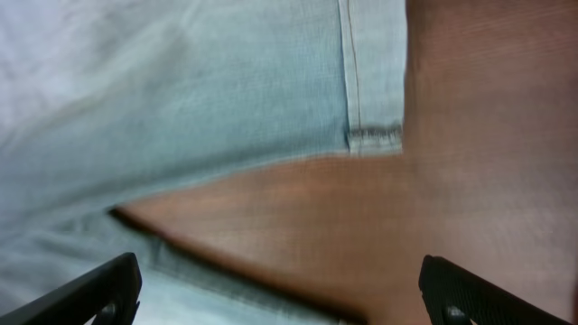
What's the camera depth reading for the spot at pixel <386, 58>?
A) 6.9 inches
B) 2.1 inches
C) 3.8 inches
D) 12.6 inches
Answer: A) 6.9 inches
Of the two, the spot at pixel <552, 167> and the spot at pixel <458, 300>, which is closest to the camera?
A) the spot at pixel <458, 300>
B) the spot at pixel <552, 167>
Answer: A) the spot at pixel <458, 300>
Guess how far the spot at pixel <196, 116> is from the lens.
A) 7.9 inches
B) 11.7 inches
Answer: A) 7.9 inches
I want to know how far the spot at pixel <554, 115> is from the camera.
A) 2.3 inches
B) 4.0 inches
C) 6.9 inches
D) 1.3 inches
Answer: C) 6.9 inches
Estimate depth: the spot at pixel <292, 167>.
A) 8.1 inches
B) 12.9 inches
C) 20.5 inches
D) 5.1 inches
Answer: A) 8.1 inches
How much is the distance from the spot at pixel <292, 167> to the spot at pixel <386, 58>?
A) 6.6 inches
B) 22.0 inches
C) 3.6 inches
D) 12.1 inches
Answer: C) 3.6 inches
